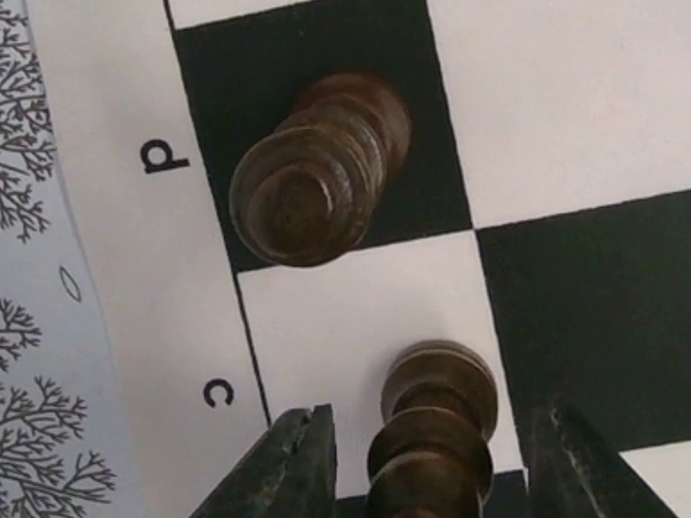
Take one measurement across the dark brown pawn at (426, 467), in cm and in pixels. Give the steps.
True size ≈ 1.4 cm
Edge pixels: (367, 463), (490, 473)
Apparent size = √((490 − 367)² + (473 − 463)²) = 123 px
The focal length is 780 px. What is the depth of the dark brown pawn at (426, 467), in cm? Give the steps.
Depth = focal length × true size / apparent size = 780 × 1.4 / 123 = 8.9 cm
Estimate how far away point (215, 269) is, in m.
0.117
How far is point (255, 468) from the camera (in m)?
0.075
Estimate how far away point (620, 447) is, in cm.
11.5
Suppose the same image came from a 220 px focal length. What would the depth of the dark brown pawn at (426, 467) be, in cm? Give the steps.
Depth = focal length × true size / apparent size = 220 × 1.4 / 123 = 2.5 cm
